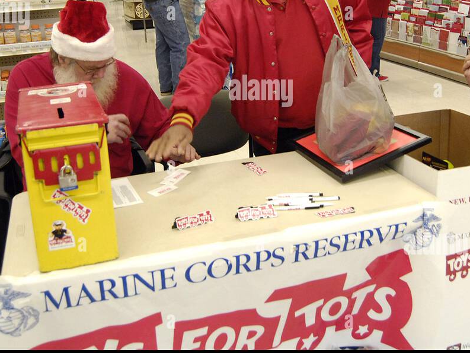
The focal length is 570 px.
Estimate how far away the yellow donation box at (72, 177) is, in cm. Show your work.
Endpoints: (56, 85), (82, 266)
Actual size ≈ 37.5 cm
Size in the image = √((82 - 56)² + (266 - 85)²) = 183 px
Distance = focal length × actual size / size in the image = 570 × 37.5 / 183 = 116.8 cm
